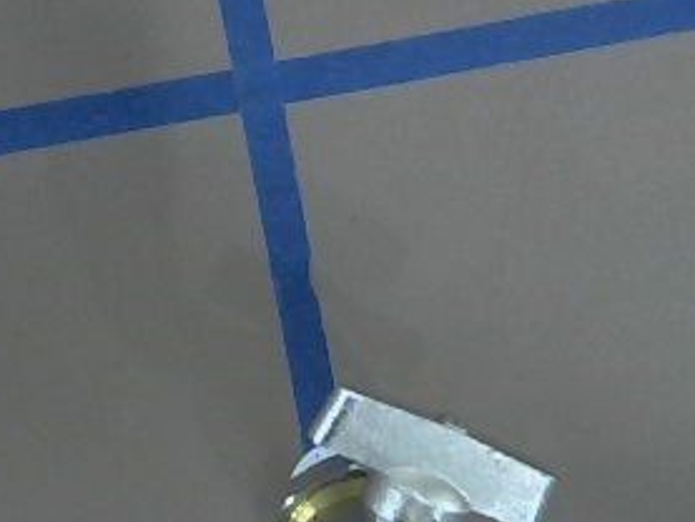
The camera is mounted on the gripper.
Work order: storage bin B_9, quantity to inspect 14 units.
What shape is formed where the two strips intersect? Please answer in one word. Cross
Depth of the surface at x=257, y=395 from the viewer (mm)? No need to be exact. Approximately 277 mm.
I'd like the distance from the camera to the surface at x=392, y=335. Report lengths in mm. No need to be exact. Approximately 275 mm.
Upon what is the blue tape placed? The blue tape is on a plain grey surface.
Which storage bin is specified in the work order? The work order specifies storage bin B_9.
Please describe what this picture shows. The picture shows two crossing strips of blue tape on a grey surface, with a silver metallic object partly visible at the bottom edge.
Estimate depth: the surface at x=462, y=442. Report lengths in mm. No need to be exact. Approximately 228 mm.
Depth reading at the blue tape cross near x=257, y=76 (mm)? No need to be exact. Approximately 261 mm.
